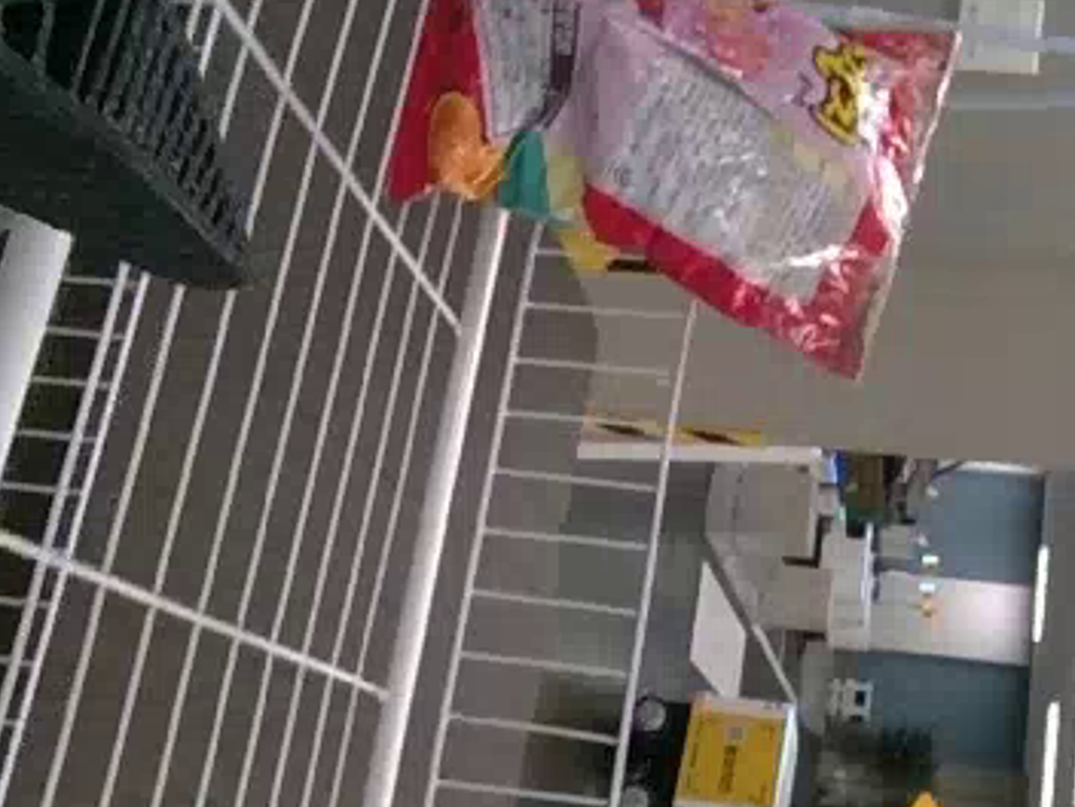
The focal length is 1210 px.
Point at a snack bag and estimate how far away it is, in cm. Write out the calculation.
Location: (615, 84)
Edges: (428, 7), (911, 198)
Apparent size = √((911 - 428)² + (198 - 7)²) = 519 px
Physical size ≈ 21.0 cm
Depth = focal length · physical size / apparent size = 1210 · 21.0 / 519 = 49.0 cm
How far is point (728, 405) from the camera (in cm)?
225.8
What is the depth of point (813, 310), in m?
0.500
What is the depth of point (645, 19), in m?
0.460
